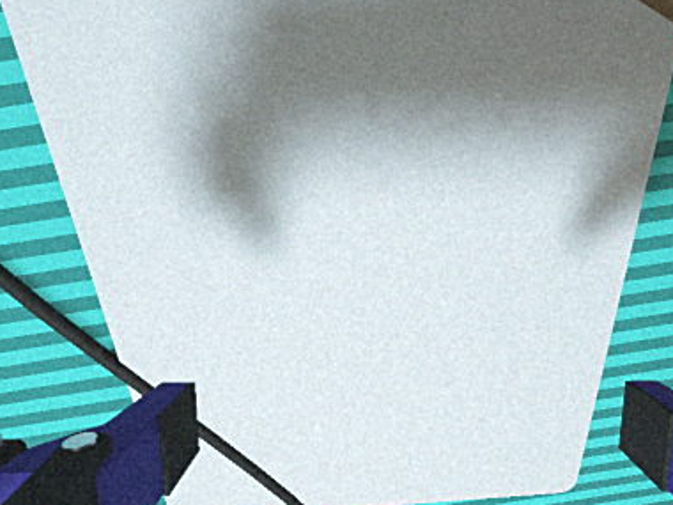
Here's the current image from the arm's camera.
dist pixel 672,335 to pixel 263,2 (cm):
20.3
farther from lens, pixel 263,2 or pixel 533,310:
pixel 533,310
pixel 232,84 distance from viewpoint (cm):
13.3
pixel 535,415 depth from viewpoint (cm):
17.9
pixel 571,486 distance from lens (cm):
19.6
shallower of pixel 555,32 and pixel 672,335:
pixel 555,32
